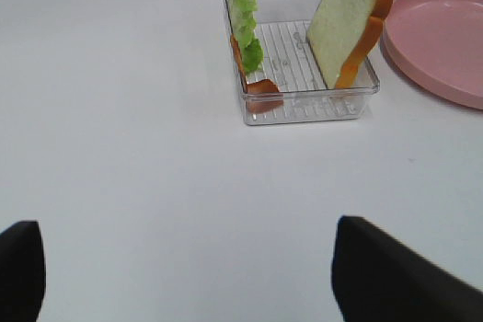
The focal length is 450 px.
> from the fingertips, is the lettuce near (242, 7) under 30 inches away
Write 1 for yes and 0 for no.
1
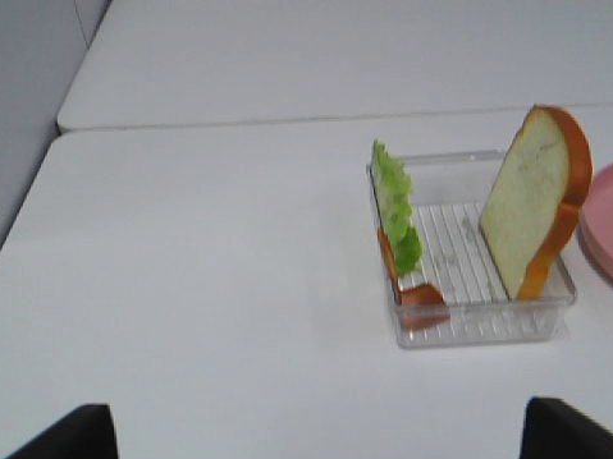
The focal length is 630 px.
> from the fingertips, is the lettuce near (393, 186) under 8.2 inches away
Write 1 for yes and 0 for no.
0
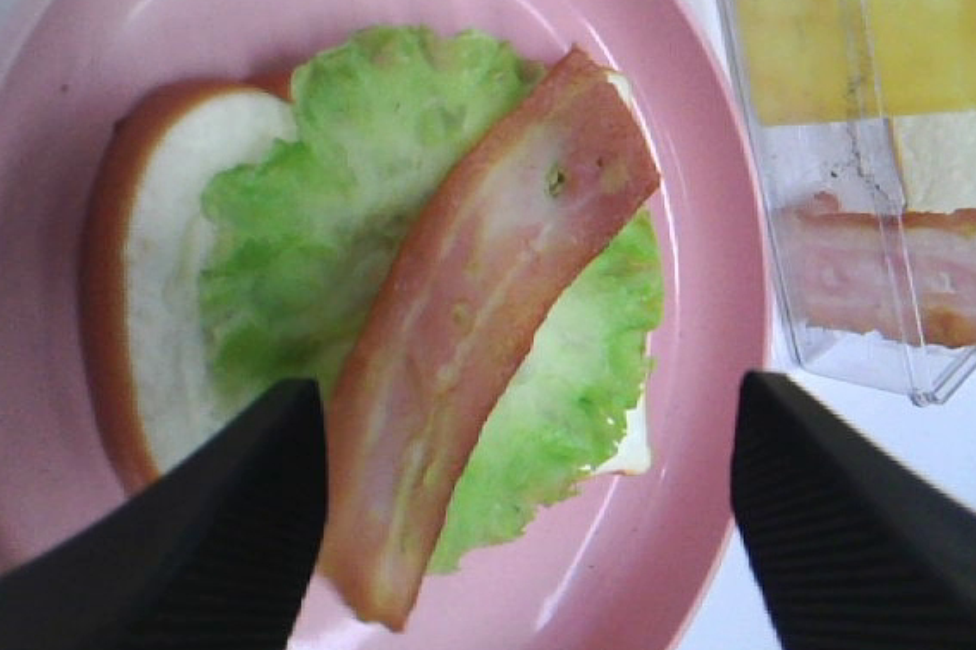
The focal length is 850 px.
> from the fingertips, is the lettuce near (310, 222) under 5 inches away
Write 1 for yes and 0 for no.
1
